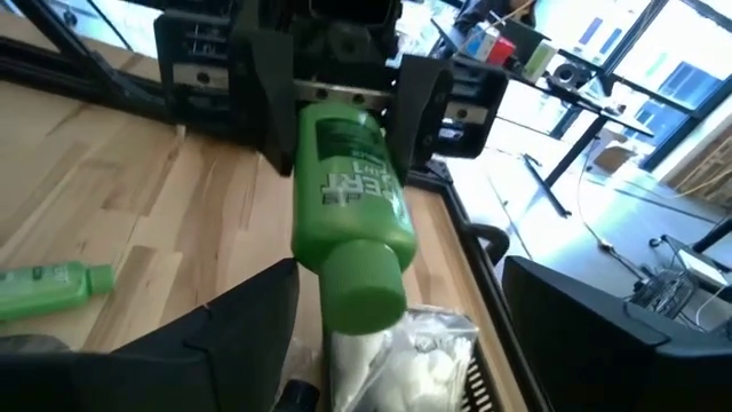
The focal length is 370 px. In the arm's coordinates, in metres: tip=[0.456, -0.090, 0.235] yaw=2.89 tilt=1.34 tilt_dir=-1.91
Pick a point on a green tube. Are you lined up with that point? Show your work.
Green tube: pixel (47, 285)
Where the gripper would land if lowered straight down: (409, 269)
Offset right in the picture ≈ -0.191 m
Offset up in the picture ≈ 0.109 m (measured in the arm's xy plane; from this camera angle, the point appears below the landing spot)
Picture right, in the arm's axes = (cos(yaw), sin(yaw)) = (cos(2.89), sin(2.89)) = (-0.969, 0.249)
Picture up, in the arm's axes = (-sin(yaw), cos(yaw)) = (-0.249, -0.969)
Move = offset right × picture right + offset up × picture up = -0.191 × (-0.969, 0.249) + 0.109 × (-0.249, -0.969) = (0.158, -0.153) m
New position = tip + move = (0.456, -0.090) + (0.158, -0.153) = (0.614, -0.243) m
Distance to move = √(0.158² + (-0.153)²) = 0.220 m
Lined up (within 0.02 m)? 0.220 ≥ 0.02, so no
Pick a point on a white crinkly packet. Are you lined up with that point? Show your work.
White crinkly packet: pixel (407, 355)
Where the gripper would land if lowered straight down: (409, 269)
Offset right in the picture ≈ 0.086 m
Offset up in the picture ≈ 0.102 m (measured in the arm's xy plane; from this camera angle, the point appears below the landing spot)
Picture right, in the arm's axes = (cos(yaw), sin(yaw)) = (cos(2.89), sin(2.89)) = (-0.969, 0.249)
Picture up, in the arm's axes = (-sin(yaw), cos(yaw)) = (-0.249, -0.969)
Move = offset right × picture right + offset up × picture up = 0.086 × (-0.969, 0.249) + 0.102 × (-0.249, -0.969) = (-0.109, -0.077) m
New position = tip + move = (0.456, -0.090) + (-0.109, -0.077) = (0.347, -0.167) m
Distance to move = √((-0.109)² + (-0.077)²) = 0.133 m
Lined up (within 0.02 m)? 0.133 ≥ 0.02, so no
